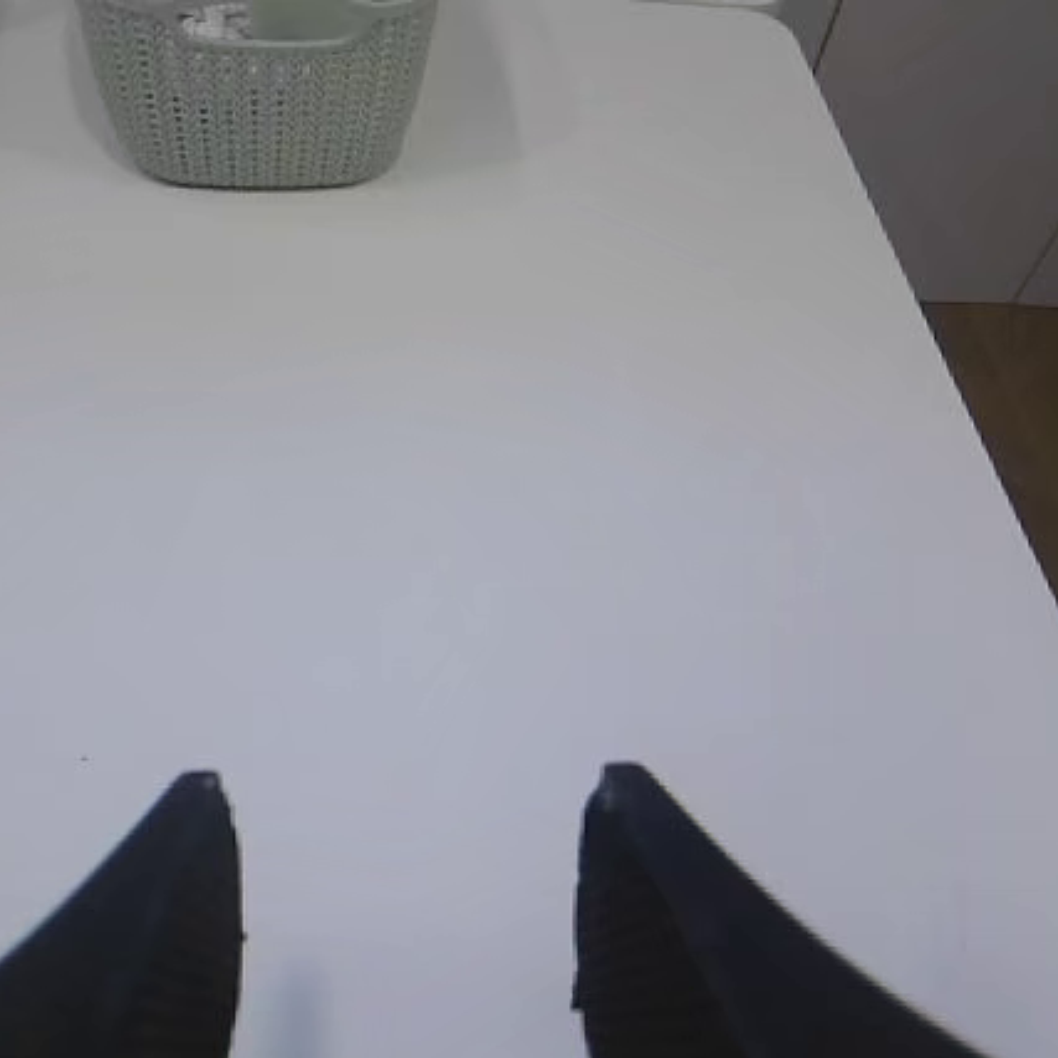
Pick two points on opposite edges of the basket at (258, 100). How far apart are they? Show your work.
Physical size ≈ 13.4 cm
Edges: (100, 95), (417, 95)
Apparent size = 417 − 100 = 317 px
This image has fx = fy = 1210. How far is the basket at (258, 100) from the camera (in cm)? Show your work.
Distance = focal length × physical size ÷ apparent size = 1210 × 13.4 ÷ 317 = 51.1 cm
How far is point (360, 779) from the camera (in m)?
0.368
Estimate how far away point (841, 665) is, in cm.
41.1
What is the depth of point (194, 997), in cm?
9.6
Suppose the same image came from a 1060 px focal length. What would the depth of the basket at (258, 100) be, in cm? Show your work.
Distance = focal length × physical size ÷ apparent size = 1060 × 13.4 ÷ 317 = 44.8 cm
